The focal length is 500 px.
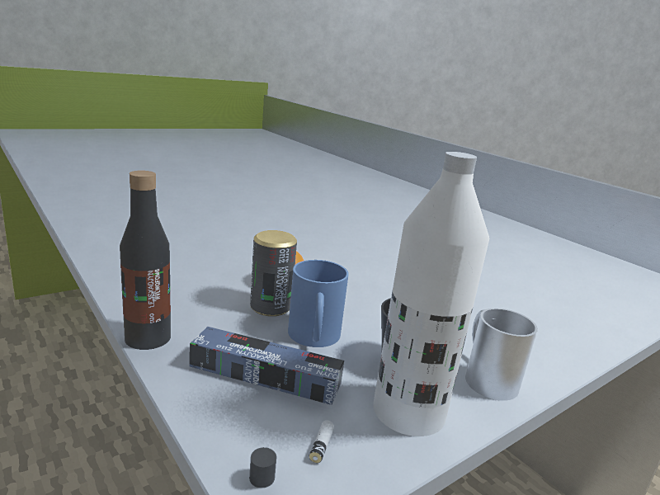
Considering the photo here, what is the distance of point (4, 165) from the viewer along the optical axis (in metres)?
1.872

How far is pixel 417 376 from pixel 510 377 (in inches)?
6.48

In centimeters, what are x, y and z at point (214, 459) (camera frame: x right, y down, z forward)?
(-11.6, 21.3, 49.7)

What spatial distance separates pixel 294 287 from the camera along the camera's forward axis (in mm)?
694

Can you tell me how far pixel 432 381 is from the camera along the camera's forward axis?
53.2 cm

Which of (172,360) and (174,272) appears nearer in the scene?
(172,360)

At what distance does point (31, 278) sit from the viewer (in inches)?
81.58

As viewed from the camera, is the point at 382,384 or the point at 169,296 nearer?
the point at 382,384

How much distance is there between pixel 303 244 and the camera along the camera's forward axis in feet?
3.506

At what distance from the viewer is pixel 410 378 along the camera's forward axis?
534mm

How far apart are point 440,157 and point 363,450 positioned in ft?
4.015

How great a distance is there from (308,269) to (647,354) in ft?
1.926

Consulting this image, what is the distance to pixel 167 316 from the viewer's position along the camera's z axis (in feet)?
2.170

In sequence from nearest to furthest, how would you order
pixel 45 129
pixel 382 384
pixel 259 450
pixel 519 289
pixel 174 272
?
pixel 259 450 → pixel 382 384 → pixel 174 272 → pixel 519 289 → pixel 45 129

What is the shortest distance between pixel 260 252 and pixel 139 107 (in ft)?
5.367

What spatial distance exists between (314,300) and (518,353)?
0.880ft

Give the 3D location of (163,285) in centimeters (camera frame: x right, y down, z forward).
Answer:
(-21.4, 4.8, 63.9)

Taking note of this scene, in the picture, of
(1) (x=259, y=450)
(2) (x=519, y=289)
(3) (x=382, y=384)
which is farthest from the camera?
(2) (x=519, y=289)

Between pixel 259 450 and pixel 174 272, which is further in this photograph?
pixel 174 272

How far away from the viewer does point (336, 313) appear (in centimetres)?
69.5

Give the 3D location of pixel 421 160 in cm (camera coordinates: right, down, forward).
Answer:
(30.7, -29.3, 166.5)

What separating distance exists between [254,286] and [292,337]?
10.3 centimetres

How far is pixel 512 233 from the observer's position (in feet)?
4.282
